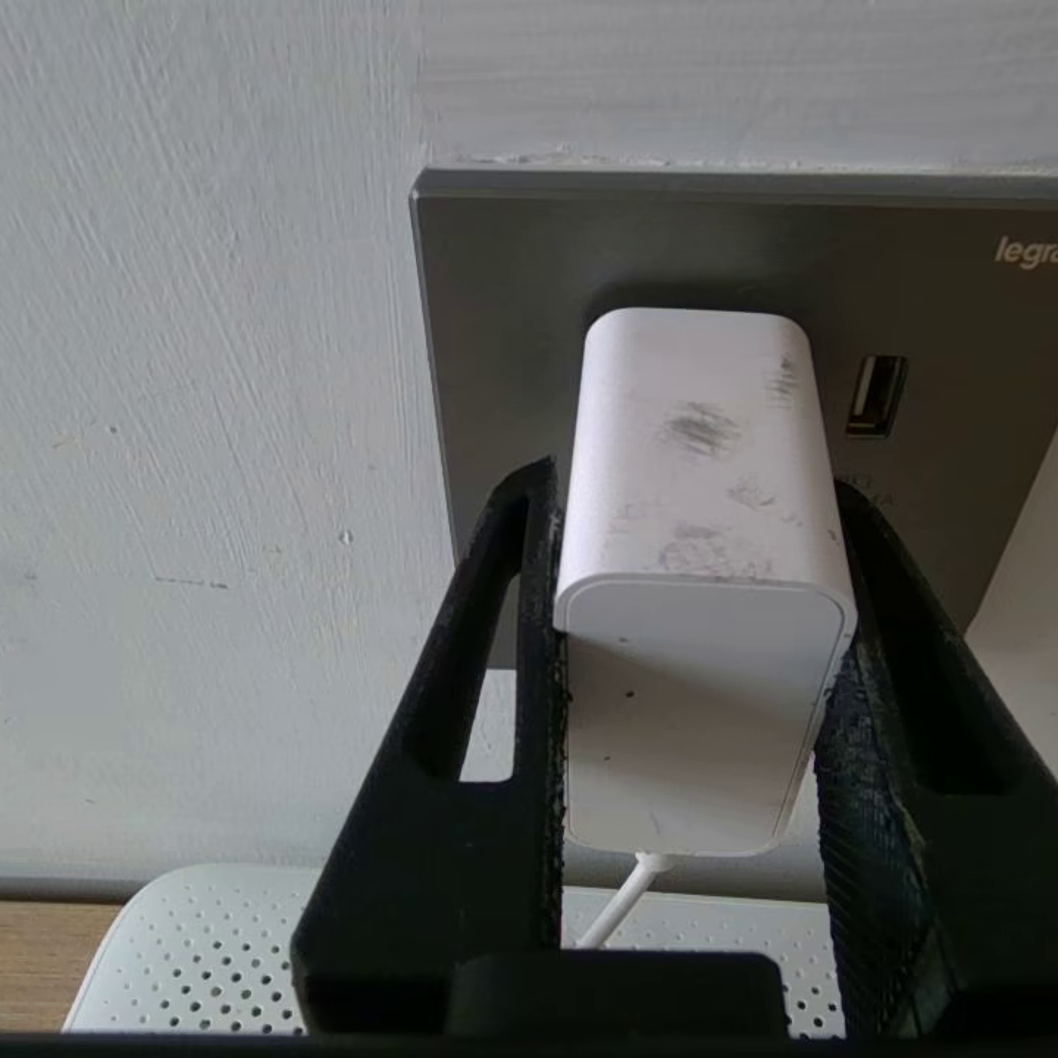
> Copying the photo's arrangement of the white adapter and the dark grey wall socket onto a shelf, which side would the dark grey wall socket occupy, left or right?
Right
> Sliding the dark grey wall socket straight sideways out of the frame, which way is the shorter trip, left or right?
Right
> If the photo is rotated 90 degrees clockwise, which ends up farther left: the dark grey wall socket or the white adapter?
The white adapter
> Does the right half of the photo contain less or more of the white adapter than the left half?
More
